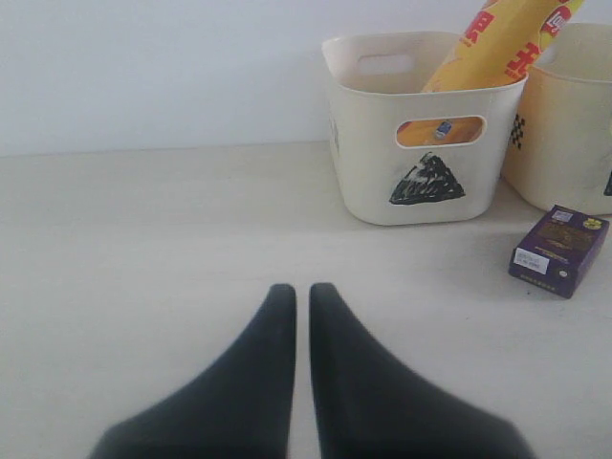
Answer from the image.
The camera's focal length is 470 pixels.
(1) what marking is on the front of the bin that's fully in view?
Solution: a black triangle
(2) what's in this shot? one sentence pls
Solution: A pale tabletop with two cream bins at the upper right, a yellow and red package sticking out of one of them, a small dark purple box nearby, and dark gripper fingers at the bottom.
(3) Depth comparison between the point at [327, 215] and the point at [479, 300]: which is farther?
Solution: point at [327, 215]
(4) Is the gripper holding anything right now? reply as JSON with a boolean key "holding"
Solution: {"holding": false}
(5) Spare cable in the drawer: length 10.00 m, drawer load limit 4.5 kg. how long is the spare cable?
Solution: 10.00 m
